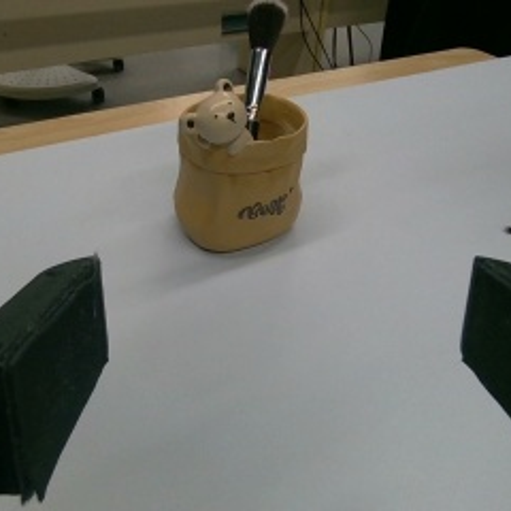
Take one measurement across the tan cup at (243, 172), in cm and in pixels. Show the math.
Actual size ≈ 7.4 cm
Opposite edges: (179, 168), (298, 177)
Size in the image = √((298 − 179)² + (177 − 168)²) = 119 px
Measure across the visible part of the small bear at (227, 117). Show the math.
Actual size ≈ 3.0 cm
Opposite edges: (202, 143), (243, 102)
Size in the image = √((243 − 202)² + (143 − 102)²) = 58 px
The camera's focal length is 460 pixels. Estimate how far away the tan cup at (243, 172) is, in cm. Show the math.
Distance from the camera = focal length × actual size / size in the image = 460 × 7.4 / 119 = 28.6 cm
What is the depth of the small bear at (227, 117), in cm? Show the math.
Distance from the camera = focal length × actual size / size in the image = 460 × 3.0 / 58 = 23.8 cm
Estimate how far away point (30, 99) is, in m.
1.754
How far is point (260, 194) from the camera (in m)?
0.277
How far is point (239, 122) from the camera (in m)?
0.243
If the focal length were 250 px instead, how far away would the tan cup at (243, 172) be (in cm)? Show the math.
Distance from the camera = focal length × actual size / size in the image = 250 × 7.4 / 119 = 15.5 cm
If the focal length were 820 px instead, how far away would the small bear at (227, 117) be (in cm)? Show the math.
Distance from the camera = focal length × actual size / size in the image = 820 × 3.0 / 58 = 42.4 cm
